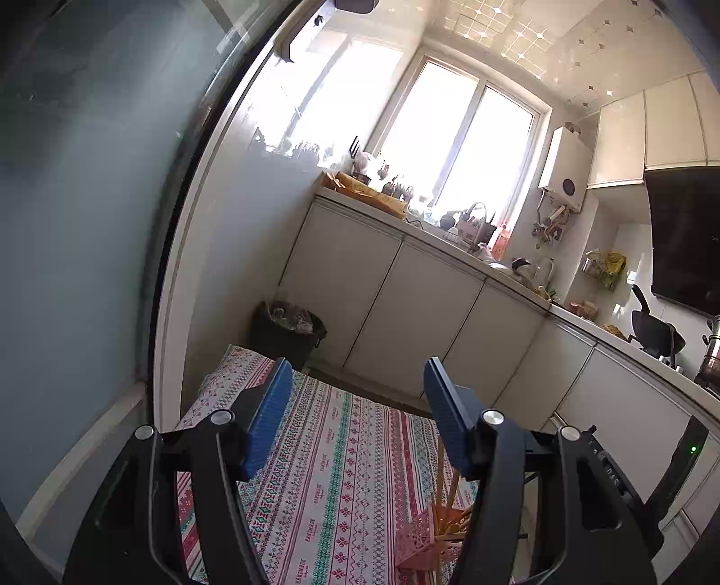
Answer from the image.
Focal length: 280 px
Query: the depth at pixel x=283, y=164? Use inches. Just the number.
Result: 24.8
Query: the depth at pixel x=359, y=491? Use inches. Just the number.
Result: 14.8
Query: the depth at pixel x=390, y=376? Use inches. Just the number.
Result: 47.9
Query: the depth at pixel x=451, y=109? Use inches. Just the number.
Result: 60.3
